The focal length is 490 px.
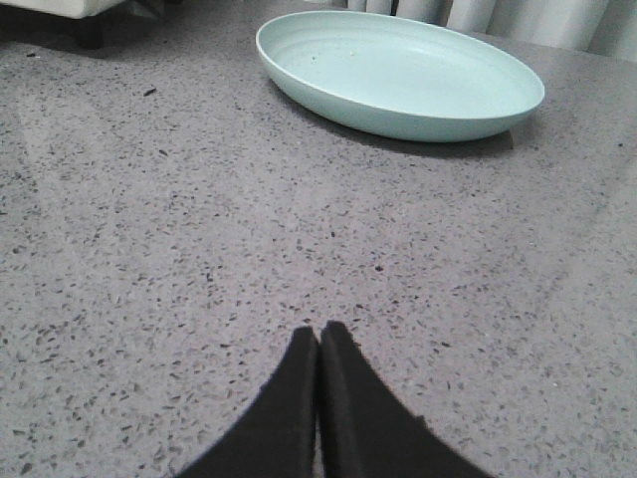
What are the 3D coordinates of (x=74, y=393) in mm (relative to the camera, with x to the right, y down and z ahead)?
(-72, 48, 142)

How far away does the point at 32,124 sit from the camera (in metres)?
0.252

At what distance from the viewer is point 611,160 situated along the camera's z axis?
1.062 ft

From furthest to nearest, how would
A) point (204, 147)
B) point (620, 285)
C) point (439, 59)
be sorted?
point (439, 59)
point (204, 147)
point (620, 285)

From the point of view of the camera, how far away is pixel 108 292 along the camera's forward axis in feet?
0.567

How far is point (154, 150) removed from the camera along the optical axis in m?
0.250

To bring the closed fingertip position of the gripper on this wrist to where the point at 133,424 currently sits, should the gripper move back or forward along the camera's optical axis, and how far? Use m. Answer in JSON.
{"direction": "forward", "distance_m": 0.020}

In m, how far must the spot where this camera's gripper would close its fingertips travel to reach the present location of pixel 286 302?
0.066

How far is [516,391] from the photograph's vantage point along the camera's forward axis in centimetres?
16.6

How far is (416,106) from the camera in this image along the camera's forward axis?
1.130 ft

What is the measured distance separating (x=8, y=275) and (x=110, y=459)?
0.082 m

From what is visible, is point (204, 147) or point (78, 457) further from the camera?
point (204, 147)

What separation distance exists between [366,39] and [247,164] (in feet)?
0.742

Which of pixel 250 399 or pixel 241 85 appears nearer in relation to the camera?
pixel 250 399

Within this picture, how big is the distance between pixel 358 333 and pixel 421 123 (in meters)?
0.140

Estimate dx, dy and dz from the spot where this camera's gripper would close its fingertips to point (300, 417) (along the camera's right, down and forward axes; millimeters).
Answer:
(-4, -3, -42)

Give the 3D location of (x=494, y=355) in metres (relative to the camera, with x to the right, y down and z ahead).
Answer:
(0.062, 0.045, 0.176)

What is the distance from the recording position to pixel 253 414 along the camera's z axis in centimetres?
7.7

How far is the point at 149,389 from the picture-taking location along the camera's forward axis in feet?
0.480

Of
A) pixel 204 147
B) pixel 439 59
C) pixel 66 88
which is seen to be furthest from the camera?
pixel 439 59

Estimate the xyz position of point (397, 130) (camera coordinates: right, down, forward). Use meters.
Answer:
(0.043, -0.055, 0.276)

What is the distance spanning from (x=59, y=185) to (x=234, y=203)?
0.076 meters

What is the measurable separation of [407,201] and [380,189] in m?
0.016

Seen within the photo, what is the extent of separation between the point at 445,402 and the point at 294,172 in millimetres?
139

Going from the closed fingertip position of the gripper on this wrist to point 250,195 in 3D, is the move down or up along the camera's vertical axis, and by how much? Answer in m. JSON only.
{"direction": "up", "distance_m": 0.048}

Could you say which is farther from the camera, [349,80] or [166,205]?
[349,80]

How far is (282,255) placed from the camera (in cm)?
20.2
